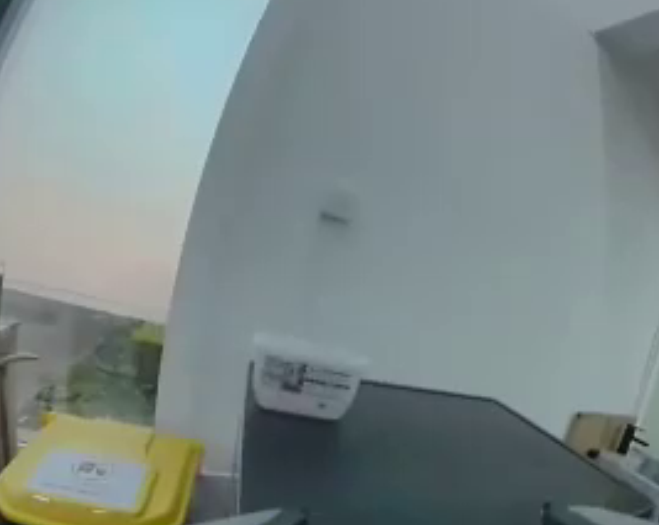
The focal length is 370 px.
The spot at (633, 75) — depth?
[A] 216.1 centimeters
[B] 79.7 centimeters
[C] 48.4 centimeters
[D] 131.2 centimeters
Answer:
[D] 131.2 centimeters
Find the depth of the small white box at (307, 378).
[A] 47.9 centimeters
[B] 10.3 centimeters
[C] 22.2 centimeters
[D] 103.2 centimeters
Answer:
[A] 47.9 centimeters
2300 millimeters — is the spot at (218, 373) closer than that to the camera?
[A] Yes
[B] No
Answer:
[A] Yes
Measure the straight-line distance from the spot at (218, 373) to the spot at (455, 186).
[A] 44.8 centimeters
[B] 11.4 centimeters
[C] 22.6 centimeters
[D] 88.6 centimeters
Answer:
[D] 88.6 centimeters
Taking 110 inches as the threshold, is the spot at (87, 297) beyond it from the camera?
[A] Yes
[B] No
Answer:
[B] No
